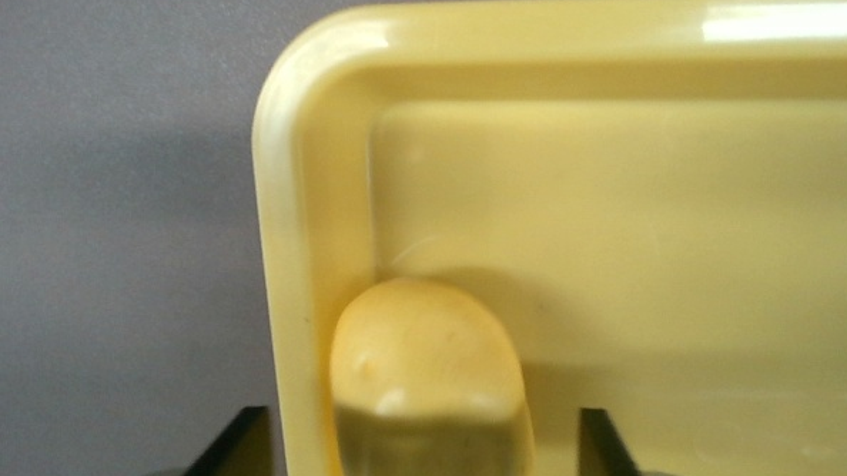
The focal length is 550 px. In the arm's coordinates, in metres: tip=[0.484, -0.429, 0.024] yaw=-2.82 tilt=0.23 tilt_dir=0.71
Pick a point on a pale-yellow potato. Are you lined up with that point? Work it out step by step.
Pale-yellow potato: at (428, 432)
Spot straight below the gripper: (425, 447)
Gap right in the picture ≈ 0.003 m
Gap up in the picture ≈ 0.009 m
Picture right, in the arm's axes = (cos(yaw), sin(yaw)) = (cos(-2.82), sin(-2.82)) = (-0.949, -0.316)
Picture up, in the arm's axes = (-sin(yaw), cos(yaw)) = (0.316, -0.949)
Move = gap right × picture right + gap up × picture up = 0.003 × (-0.949, -0.316) + 0.009 × (0.316, -0.949) = (0.000, -0.009) m
Target = tip + move = (0.484, -0.429) + (0.000, -0.009) = (0.484, -0.438) m
Distance to move = √(0.000² + (-0.009)²) = 0.009 m
Lined up (within 0.02 m)? 0.009 < 0.02, so yes
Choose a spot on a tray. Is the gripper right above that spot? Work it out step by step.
Tray: at (642, 233)
Spot straight below the gripper: (425, 447)
Gap right in the picture ≈ 0.061 m
Gap up in the picture ≈ 0.061 m
Picture right, in the arm's axes = (cos(yaw), sin(yaw)) = (cos(-2.82), sin(-2.82)) = (-0.949, -0.316)
Picture up, in the arm's axes = (-sin(yaw), cos(yaw)) = (0.316, -0.949)
Move = gap right × picture right + gap up × picture up = 0.061 × (-0.949, -0.316) + 0.061 × (0.316, -0.949) = (-0.039, -0.077) m
Target = tip + move = (0.484, -0.429) + (-0.039, -0.077) = (0.445, -0.506) m
Distance to move = √((-0.039)² + (-0.077)²) = 0.086 m
Lined up (within 0.02 m)? 0.086 ≥ 0.02, so no
